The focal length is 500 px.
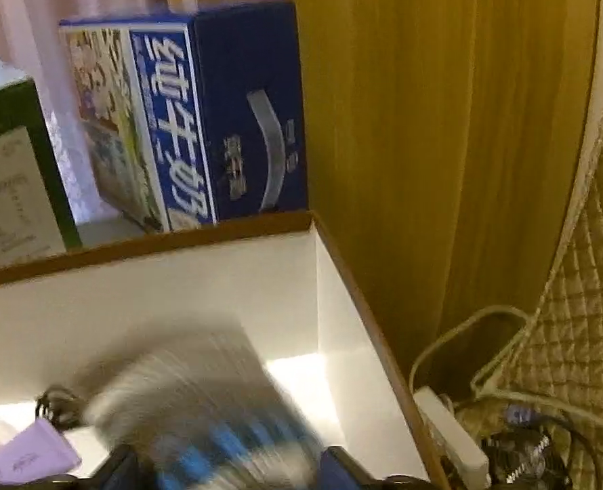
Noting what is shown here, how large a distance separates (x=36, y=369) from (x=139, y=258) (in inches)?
4.61

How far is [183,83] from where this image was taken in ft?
1.10

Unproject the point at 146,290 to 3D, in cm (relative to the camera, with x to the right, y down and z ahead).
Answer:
(-9.4, 2.6, 29.6)

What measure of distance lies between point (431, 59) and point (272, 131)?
0.27m

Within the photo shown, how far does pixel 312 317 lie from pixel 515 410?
1.653ft

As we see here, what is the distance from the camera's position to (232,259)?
11.73 inches

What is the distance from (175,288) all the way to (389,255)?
0.42 m

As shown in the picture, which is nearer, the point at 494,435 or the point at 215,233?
the point at 215,233

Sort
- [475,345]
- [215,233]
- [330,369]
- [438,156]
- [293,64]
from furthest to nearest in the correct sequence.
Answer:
[475,345], [438,156], [293,64], [330,369], [215,233]

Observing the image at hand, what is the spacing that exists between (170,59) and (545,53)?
0.48 meters

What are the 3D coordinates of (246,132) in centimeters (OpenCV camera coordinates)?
(-3.8, -8.2, 36.0)

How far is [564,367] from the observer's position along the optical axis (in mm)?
618

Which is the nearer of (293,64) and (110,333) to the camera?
(110,333)

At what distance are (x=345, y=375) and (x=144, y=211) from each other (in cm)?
29.7

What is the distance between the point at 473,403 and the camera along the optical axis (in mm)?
727

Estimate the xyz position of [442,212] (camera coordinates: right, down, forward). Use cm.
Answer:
(18.7, -4.7, 65.6)

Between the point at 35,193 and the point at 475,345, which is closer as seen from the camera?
the point at 35,193

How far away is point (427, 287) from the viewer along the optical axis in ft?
2.35

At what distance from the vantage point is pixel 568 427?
0.61 m

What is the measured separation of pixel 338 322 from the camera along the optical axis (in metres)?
0.28

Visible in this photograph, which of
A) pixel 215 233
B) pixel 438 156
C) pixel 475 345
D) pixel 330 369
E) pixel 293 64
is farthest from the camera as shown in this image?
pixel 475 345

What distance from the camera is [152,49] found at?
1.136 ft

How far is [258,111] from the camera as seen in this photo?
360 mm
